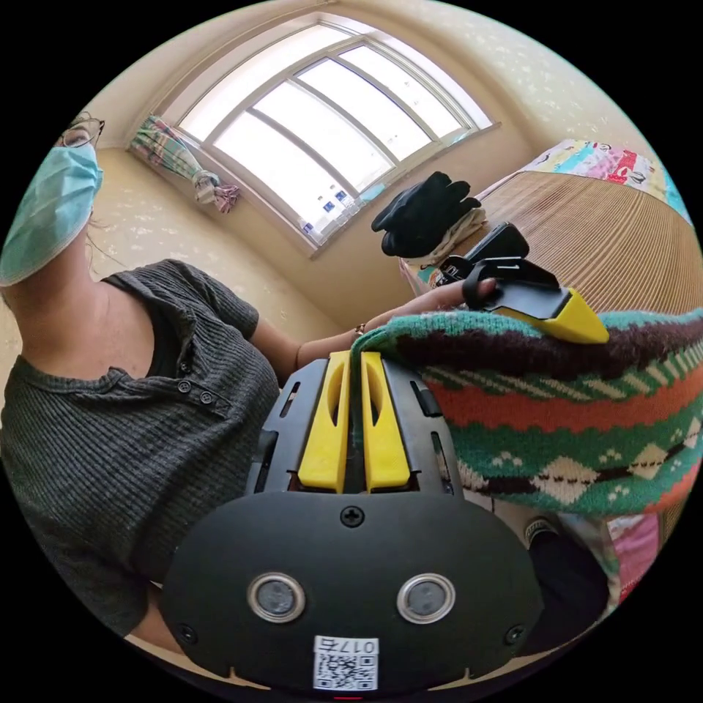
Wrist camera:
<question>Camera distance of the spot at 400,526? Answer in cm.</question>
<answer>That's 4.2 cm.</answer>
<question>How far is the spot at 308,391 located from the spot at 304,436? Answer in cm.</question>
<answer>About 2.3 cm apart.</answer>
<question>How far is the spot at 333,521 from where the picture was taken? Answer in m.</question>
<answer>Roughly 0.043 m from the viewpoint.</answer>
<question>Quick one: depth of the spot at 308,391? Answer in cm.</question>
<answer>Looks like 9.1 cm.</answer>
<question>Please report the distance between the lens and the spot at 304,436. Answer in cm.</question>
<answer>Its depth is about 7.2 cm.</answer>
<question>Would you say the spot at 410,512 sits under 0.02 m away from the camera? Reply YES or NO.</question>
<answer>NO.</answer>
